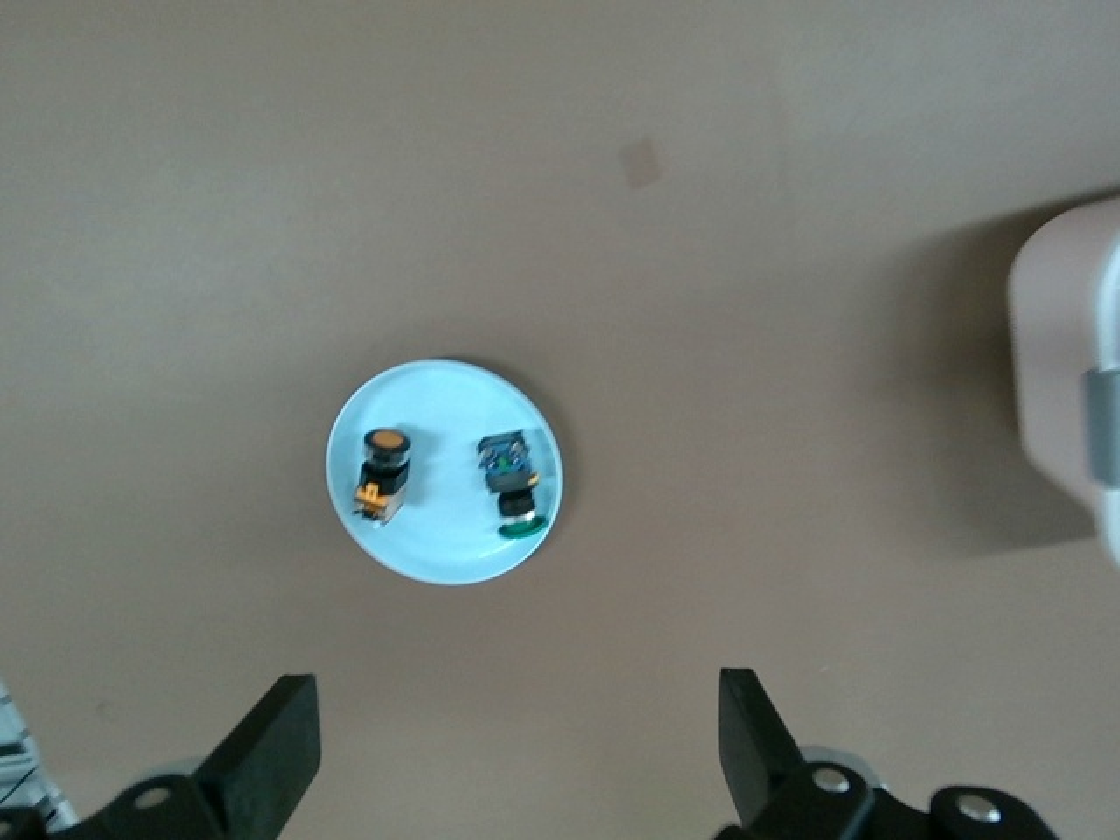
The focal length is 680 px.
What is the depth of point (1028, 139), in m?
0.439
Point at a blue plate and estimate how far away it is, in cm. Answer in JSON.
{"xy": [441, 538], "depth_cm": 55.4}
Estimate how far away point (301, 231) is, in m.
0.494
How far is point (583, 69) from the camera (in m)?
0.448
